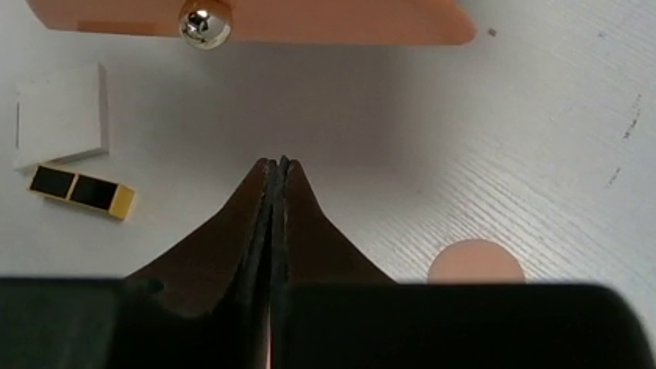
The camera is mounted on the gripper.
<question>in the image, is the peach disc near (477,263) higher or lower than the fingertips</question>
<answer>The peach disc near (477,263) is lower in the image.</answer>
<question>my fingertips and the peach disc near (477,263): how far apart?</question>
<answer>The peach disc near (477,263) is 0.27 metres away.</answer>
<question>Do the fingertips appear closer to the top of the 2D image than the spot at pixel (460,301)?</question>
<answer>Yes.</answer>
